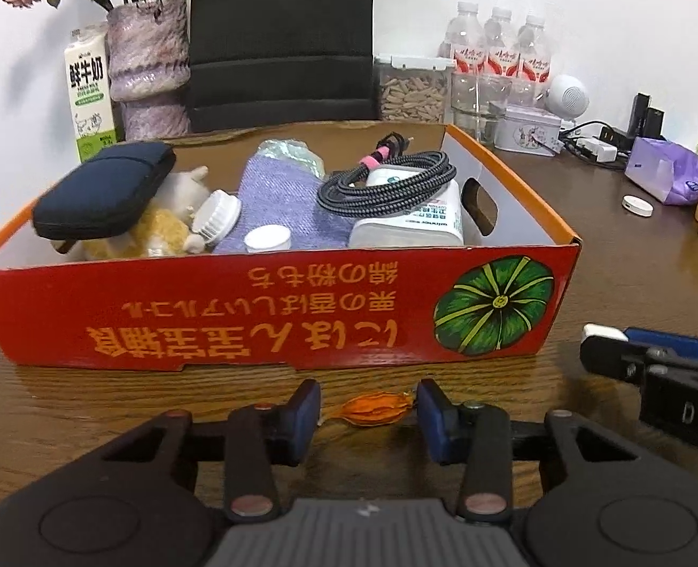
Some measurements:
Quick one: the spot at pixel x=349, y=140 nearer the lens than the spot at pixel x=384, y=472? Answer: nope
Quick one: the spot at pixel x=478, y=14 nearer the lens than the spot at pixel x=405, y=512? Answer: nope
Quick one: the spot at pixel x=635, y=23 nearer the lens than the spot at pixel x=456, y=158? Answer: nope
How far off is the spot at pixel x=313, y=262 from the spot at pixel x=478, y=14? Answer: about 0.632 meters
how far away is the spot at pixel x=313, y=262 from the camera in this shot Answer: about 0.157 meters
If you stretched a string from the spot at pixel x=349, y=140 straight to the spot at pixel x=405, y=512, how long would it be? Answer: about 0.344 meters
